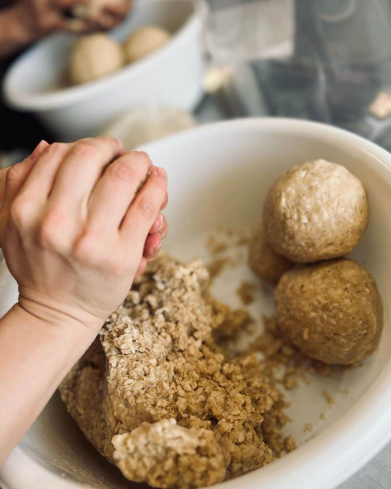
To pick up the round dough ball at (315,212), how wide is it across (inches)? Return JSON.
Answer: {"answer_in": 3.2}
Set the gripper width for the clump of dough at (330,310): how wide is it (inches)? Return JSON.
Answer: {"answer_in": 3.3}
